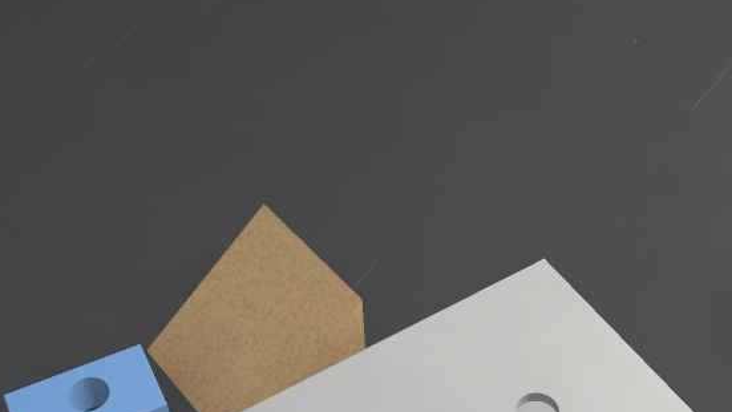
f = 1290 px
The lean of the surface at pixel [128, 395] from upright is 90 degrees.
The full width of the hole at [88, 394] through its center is 1.9 centimeters.
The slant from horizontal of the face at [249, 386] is 35 degrees.
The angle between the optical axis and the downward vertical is 44 degrees.
